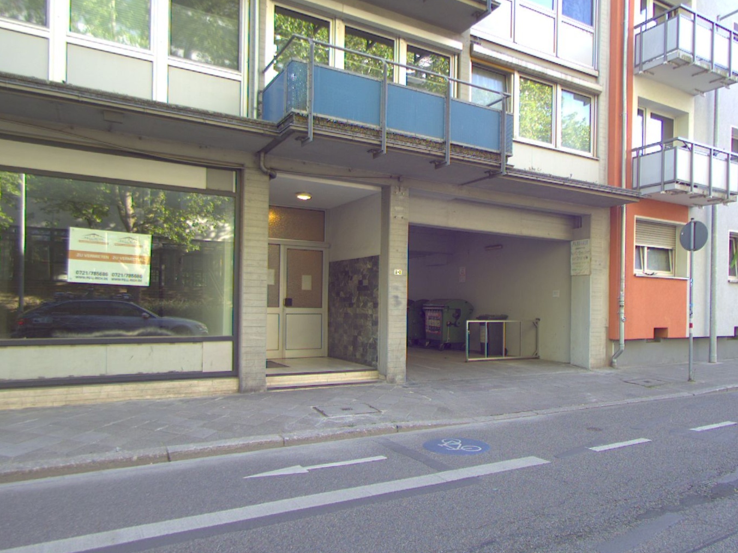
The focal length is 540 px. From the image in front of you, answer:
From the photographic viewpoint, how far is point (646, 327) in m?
12.7

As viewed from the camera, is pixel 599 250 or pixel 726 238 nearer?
pixel 599 250

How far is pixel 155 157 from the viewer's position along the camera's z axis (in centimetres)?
776

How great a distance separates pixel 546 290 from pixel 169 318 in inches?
381

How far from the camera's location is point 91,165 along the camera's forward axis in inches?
292

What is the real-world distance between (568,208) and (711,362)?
5326 millimetres

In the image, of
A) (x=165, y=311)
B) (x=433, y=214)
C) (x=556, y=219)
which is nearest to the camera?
(x=433, y=214)

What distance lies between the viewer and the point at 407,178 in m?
9.69

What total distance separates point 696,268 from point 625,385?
5869mm

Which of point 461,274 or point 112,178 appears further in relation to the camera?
point 461,274

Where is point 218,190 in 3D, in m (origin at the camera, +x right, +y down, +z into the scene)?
(-2.26, -1.23, 8.20)

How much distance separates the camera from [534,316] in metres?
13.5

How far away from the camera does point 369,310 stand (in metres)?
9.75

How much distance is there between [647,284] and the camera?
12.7 m

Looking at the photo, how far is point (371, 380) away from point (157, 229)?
279 inches

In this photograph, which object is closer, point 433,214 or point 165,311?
point 433,214

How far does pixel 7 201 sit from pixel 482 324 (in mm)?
11465

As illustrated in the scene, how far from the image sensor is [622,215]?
12338mm

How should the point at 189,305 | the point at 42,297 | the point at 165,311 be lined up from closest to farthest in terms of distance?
1. the point at 189,305
2. the point at 165,311
3. the point at 42,297

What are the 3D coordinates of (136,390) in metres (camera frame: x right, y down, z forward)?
(-3.24, 1.54, 7.54)

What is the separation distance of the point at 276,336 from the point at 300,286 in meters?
1.12

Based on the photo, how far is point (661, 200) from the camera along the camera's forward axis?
1304 cm

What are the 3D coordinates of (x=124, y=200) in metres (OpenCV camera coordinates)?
(-4.07, -1.20, 9.14)
